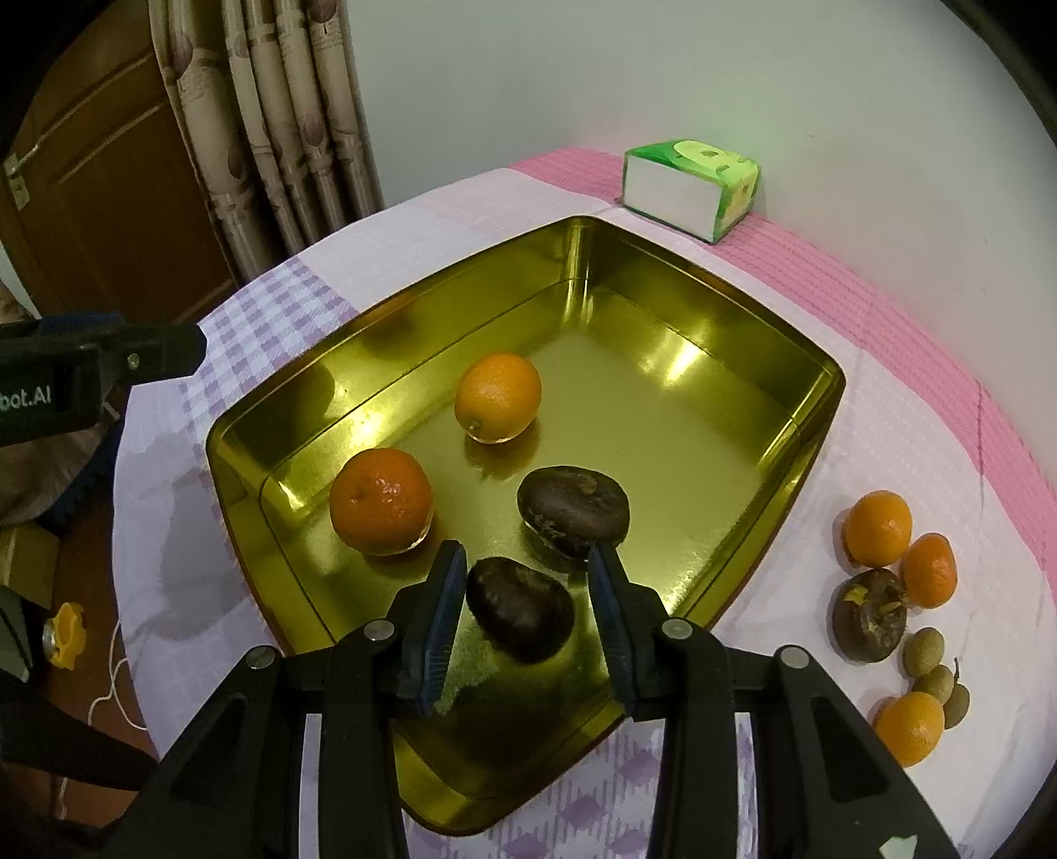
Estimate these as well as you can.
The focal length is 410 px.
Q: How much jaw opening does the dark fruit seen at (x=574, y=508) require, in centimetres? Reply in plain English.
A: Measured across, the dark fruit seen at (x=574, y=508) comes to 3.9 centimeters.
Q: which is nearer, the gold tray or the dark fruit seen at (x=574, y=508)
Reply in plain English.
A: Of the gold tray and the dark fruit seen at (x=574, y=508), the lower depth value goes to the dark fruit.
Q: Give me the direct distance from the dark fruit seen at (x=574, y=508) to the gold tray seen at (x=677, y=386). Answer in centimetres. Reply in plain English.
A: The 3D distance between the dark fruit seen at (x=574, y=508) and the gold tray seen at (x=677, y=386) comes to 10.7 centimeters.
